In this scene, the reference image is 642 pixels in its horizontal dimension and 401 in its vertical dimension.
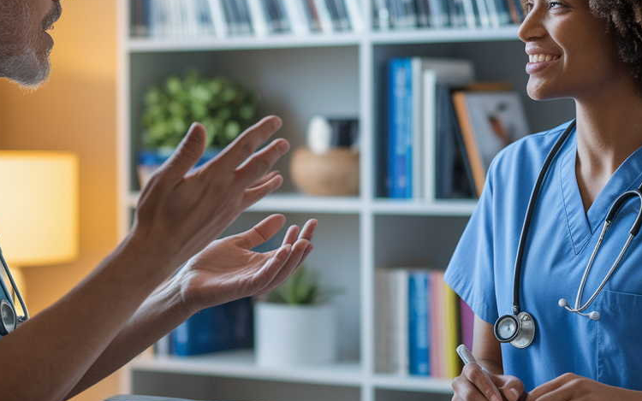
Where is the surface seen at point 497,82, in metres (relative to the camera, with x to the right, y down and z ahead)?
(0.50, -0.33, 2.78)

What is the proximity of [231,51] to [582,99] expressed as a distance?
177 cm

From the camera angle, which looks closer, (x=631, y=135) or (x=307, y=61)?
(x=631, y=135)

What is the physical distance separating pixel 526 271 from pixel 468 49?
1.40 m

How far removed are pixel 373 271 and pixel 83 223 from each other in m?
1.17

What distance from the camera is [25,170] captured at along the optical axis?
2.85 meters

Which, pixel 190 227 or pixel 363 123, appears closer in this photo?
pixel 190 227

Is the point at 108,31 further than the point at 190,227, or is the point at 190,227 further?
the point at 108,31

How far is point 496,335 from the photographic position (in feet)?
5.14

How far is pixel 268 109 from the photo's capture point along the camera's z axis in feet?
10.4

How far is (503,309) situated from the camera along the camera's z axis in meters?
1.66

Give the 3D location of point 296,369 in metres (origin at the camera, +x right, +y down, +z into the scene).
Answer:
(-0.07, 0.47, 2.79)

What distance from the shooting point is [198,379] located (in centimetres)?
320

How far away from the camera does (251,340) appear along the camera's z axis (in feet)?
10.2

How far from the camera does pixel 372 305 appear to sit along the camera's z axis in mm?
2722

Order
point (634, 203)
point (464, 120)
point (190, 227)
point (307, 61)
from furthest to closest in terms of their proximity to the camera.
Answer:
point (307, 61)
point (464, 120)
point (634, 203)
point (190, 227)

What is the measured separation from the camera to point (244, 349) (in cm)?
308

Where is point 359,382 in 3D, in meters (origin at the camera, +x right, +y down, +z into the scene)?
(0.10, 0.49, 2.71)

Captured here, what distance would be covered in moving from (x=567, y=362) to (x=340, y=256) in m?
1.57

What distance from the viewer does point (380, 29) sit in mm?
2686

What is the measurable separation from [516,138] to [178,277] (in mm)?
1463

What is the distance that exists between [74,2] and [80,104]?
1.15 feet

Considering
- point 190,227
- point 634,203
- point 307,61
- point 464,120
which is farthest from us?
point 307,61
